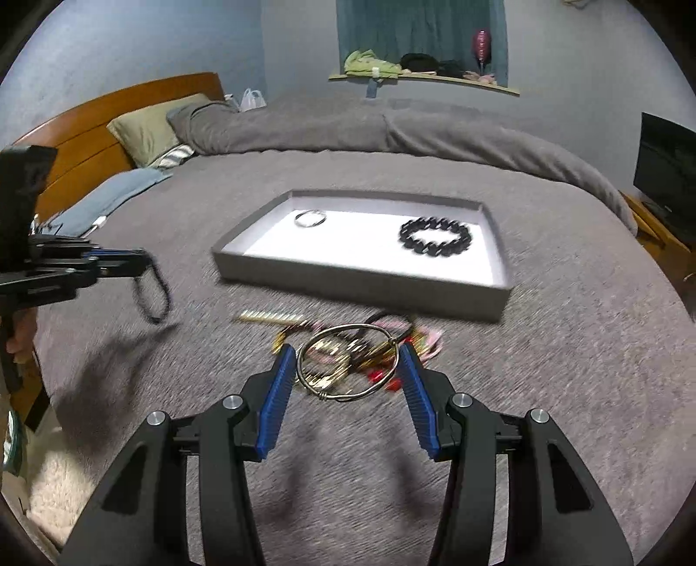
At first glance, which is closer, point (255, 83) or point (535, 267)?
point (535, 267)

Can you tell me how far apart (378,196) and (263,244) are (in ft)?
0.563

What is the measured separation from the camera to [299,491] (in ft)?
0.406

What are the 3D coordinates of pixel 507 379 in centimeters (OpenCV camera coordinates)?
(11.6, 6.7, 15.6)

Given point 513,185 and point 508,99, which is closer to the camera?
point 513,185

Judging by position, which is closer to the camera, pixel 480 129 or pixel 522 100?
pixel 480 129

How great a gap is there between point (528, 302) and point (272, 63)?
111.18 inches

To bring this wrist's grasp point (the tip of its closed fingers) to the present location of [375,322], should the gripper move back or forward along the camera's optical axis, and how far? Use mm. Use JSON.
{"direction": "forward", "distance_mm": 84}

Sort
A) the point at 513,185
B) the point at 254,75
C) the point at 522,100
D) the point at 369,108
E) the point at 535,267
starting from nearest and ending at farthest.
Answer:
the point at 535,267 < the point at 513,185 < the point at 369,108 < the point at 522,100 < the point at 254,75

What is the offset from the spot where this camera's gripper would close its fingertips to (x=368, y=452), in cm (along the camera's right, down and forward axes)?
(1.3, 6.5, 1.1)

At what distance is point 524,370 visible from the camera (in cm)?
15.8

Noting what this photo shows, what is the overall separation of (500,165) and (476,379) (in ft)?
2.192

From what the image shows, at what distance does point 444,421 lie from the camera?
67mm

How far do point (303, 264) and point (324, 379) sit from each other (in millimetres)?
100

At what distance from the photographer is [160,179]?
2.621 feet

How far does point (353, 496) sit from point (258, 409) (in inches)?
3.91

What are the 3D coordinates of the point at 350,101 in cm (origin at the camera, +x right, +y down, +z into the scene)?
(3.0, -95.2, 114.8)

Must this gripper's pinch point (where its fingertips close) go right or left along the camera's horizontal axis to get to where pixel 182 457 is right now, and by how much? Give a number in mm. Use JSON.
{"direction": "left", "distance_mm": 53}

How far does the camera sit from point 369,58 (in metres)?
1.684

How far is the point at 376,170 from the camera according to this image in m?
0.563

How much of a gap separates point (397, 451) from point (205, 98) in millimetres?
1951

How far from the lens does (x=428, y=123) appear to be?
651mm

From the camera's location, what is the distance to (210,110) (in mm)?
1044

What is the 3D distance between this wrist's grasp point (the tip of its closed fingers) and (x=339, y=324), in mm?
86

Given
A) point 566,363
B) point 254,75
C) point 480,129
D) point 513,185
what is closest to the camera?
point 566,363

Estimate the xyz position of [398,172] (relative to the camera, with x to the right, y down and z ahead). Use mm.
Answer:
(118, -250, 546)

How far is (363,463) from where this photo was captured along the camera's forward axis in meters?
0.135
